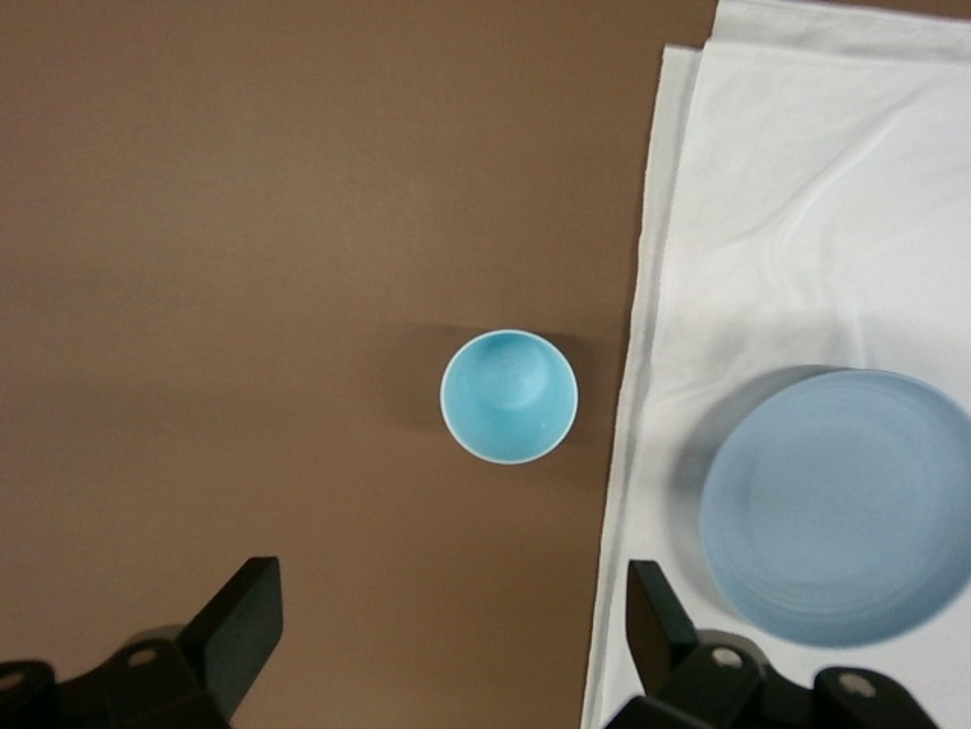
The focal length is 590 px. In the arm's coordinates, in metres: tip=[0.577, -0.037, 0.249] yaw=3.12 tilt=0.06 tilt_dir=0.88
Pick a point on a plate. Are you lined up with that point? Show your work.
Plate: at (838, 492)
Going straight down, the gripper lands at: (487, 417)
Error right in the image ≈ 0.245 m
Error up in the image ≈ -0.061 m
Image right, in the arm's axes = (cos(yaw), sin(yaw)) = (cos(3.12), sin(3.12)) = (-1.000, 0.022)
Image up, in the arm's axes = (-sin(yaw), cos(yaw)) = (-0.022, -1.000)
Move = error right × image right + error up × image up = 0.245 × (-1.000, 0.022) + (-0.061) × (-0.022, -1.000) = (-0.244, 0.066) m
New position = tip + move = (0.577, -0.037) + (-0.244, 0.066) = (0.333, 0.029) m
Distance to move = √((-0.244)² + 0.066²) = 0.253 m
Lined up (within 0.02 m)? 0.253 ≥ 0.02, so no
